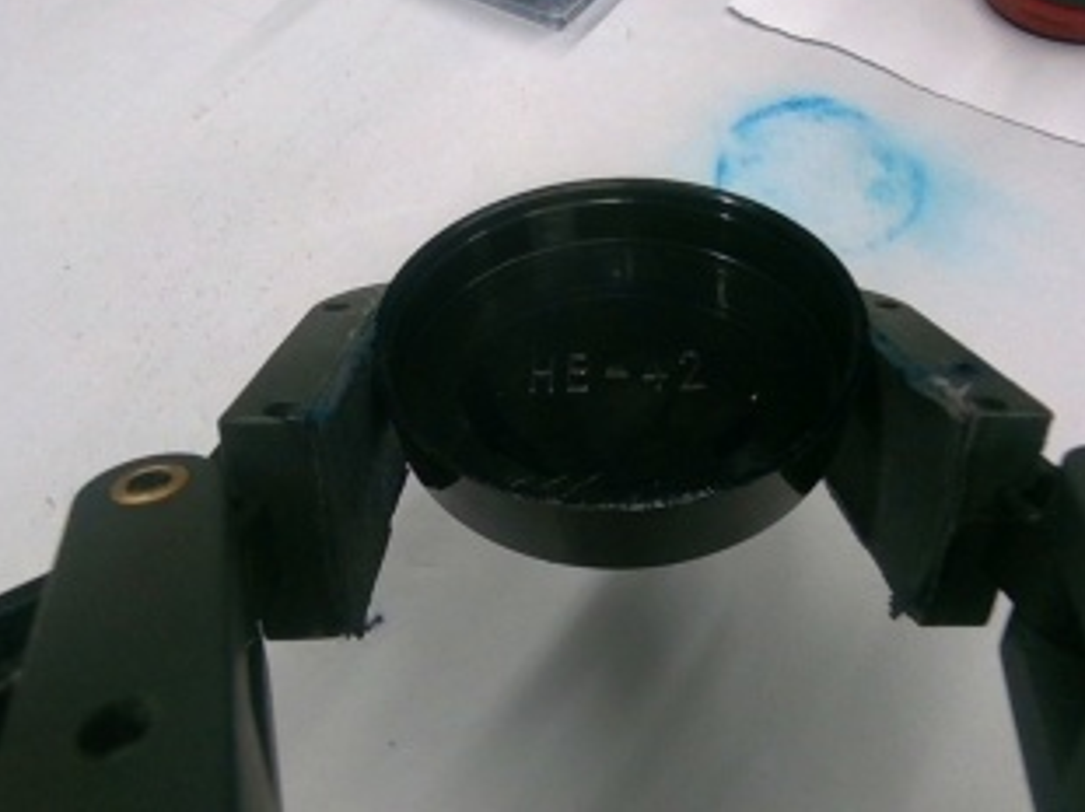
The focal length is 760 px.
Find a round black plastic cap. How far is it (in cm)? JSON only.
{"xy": [621, 323], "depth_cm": 10.6}
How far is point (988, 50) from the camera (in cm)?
18.1
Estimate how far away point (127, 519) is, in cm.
6.8
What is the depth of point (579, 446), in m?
0.10
